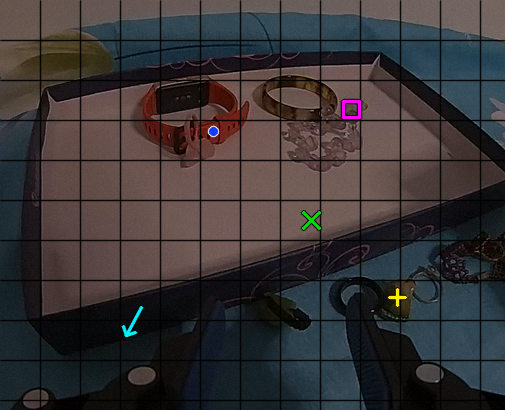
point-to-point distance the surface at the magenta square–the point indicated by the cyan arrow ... 0.237 m.
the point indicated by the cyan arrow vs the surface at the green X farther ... The surface at the green X.
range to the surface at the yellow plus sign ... 0.154 m.
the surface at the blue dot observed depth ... 0.226 m.
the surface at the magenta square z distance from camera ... 0.285 m.
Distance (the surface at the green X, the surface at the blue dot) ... 0.083 m.
